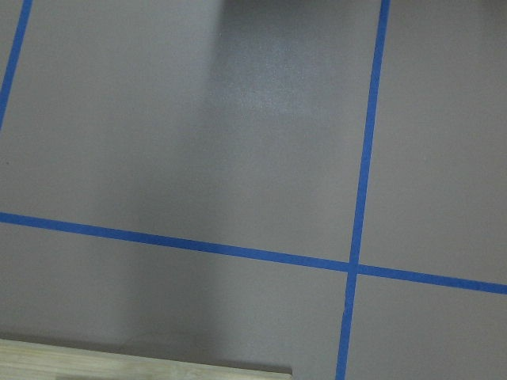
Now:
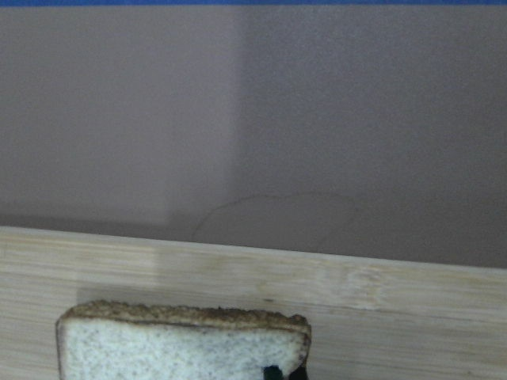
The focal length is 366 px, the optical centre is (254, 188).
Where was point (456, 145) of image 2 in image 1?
[240, 314]
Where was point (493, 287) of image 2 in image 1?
[245, 379]
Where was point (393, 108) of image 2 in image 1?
[215, 296]
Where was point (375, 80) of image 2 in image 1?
[209, 283]
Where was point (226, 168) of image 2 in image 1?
[139, 317]
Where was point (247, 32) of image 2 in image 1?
[156, 256]
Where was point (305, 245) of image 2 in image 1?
[173, 356]
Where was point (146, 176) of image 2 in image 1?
[98, 319]
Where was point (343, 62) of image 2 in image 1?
[196, 274]
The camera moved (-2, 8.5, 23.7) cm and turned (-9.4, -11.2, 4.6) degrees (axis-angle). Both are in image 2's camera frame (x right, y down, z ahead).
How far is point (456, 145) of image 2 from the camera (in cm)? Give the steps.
Match in image 1: (240, 314)
Lens distortion: small
Without the rotation = (240, 314) rotated by (9.4, 11.2, -4.6) degrees = (319, 249)
Shift in x = 319 − 456 = -137 px
Pixels from centre = 319 − 254 = 65 px
Depth = (focal length × move right − pixels from centre × move ahead) / shift = (366 × (-2) − 65 × 23.7) / (-137) = (-732 − 1540.5) / (-137) = -2272.5 / (-137) = 16.6 cm
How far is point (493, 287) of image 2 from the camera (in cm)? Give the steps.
Match in image 1: (245, 379)
Lens distortion: small
Without the rotation = (245, 379) rotated by (9.4, 11.2, -4.6) degrees = (328, 308)
Shift in x = 328 − 493 = -165 px
Pixels from centre = 328 − 254 = 74 px
Depth = (focal length × move right − pixels from centre × move ahead) / shift = (366 × (-2) − 74 × 23.7) / (-165) = (-732 − 1753.8) / (-165) = -2485.8 / (-165) = 15.1 cm
